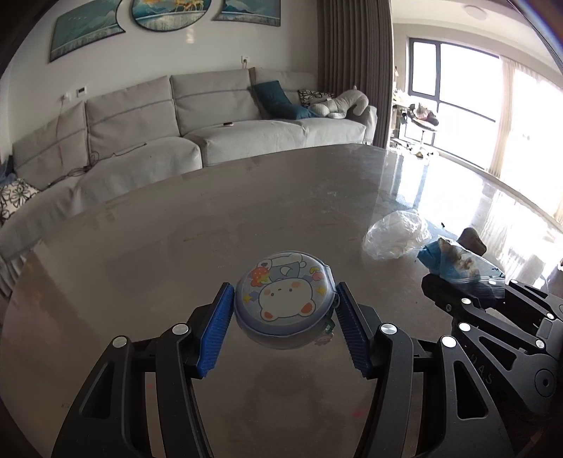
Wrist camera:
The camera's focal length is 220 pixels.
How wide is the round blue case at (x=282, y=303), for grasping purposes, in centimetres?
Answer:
Around 5.3 centimetres.
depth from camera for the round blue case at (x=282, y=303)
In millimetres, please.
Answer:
Around 103 millimetres.
